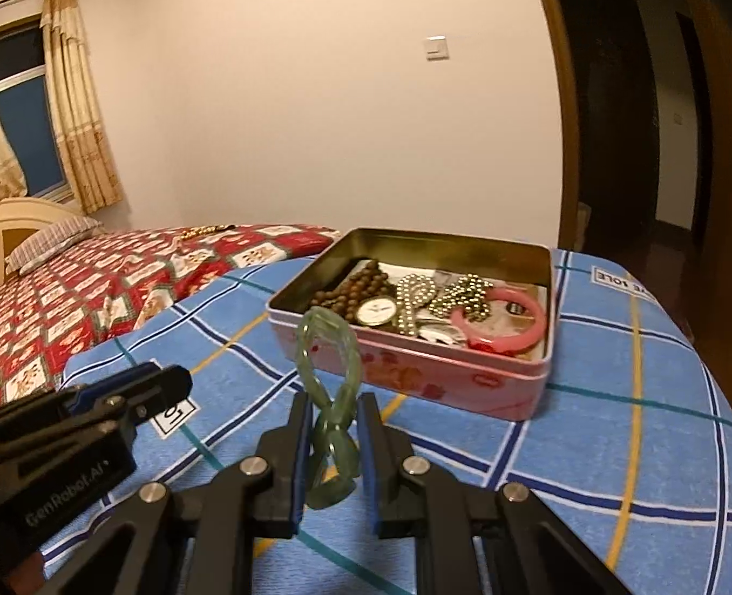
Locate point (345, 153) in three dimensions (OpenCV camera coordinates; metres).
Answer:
(-0.075, -0.623, 1.329)

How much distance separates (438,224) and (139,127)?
202.9 centimetres

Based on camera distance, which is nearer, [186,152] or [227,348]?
[227,348]

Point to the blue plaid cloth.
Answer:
(625, 426)

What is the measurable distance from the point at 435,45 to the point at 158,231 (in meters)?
1.157

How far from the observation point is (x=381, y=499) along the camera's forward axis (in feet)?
0.217

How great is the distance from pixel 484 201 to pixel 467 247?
1.020 meters

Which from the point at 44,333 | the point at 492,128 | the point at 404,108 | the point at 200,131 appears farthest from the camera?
the point at 200,131

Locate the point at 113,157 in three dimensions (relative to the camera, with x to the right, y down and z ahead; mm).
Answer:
(-1633, -979, 1576)

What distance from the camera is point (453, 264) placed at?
1.012 ft

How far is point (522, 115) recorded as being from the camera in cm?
94.4

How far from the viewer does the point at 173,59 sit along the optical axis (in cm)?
137.1

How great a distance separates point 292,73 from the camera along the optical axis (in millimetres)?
1207

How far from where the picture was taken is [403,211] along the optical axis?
4.465ft

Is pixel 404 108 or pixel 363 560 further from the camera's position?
pixel 404 108

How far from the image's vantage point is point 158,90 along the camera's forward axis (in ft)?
5.033

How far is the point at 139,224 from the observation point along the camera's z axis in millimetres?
1870

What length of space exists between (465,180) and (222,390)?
3.904 feet
